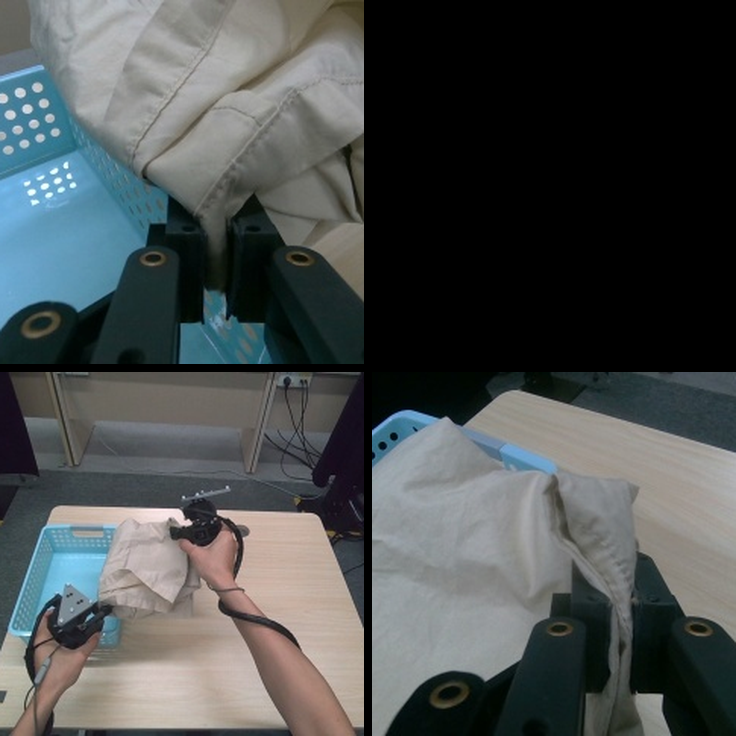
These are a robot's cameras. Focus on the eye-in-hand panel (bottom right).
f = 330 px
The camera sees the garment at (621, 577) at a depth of 0.088 meters.
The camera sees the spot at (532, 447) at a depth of 0.398 meters.
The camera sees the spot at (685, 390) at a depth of 1.438 meters.
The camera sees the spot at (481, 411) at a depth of 0.461 meters.
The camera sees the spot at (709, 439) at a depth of 1.248 meters.
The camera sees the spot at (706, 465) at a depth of 0.326 meters.
